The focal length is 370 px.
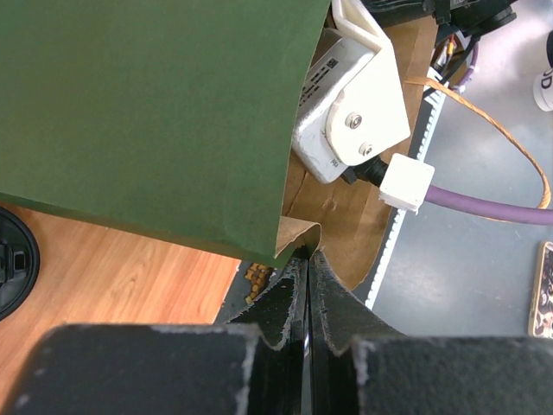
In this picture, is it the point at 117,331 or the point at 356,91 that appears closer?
the point at 117,331

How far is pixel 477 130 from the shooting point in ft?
1.662

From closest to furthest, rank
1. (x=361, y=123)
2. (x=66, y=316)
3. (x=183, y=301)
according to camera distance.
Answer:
(x=361, y=123), (x=66, y=316), (x=183, y=301)

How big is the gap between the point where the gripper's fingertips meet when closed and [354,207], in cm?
7.3

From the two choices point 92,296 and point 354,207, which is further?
point 92,296

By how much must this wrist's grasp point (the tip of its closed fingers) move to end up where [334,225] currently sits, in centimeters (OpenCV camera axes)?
(2.1, -0.9, 6.3)

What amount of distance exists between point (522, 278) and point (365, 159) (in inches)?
20.78

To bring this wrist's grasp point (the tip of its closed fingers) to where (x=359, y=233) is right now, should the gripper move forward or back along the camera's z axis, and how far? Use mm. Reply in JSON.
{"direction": "forward", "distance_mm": 59}

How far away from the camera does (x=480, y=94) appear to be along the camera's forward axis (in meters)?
0.514

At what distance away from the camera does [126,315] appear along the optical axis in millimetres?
324

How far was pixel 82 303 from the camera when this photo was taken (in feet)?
1.027

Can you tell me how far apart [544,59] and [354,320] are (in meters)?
0.716

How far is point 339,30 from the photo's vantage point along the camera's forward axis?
12.9 cm

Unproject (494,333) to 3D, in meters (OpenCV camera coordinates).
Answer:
(0.309, 0.178, 0.497)

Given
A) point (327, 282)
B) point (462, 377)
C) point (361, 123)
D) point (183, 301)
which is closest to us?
point (462, 377)

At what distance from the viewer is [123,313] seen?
32.4 centimetres

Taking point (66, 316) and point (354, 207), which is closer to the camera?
point (354, 207)

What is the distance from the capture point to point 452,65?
49.2 cm

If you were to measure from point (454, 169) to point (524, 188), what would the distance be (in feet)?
0.507

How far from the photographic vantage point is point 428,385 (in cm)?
3.0

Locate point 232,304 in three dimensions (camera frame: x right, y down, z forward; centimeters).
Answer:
(-4.3, 9.5, 37.1)

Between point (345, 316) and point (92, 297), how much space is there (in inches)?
11.44

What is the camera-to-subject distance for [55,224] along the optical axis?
30.9 centimetres

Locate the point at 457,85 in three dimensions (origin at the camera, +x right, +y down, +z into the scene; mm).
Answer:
(247, -167, 488)

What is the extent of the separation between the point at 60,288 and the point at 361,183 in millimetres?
251

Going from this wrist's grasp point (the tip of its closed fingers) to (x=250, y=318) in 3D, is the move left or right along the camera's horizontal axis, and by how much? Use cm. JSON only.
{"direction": "left", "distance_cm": 1.8}

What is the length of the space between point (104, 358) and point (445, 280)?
1.636 ft
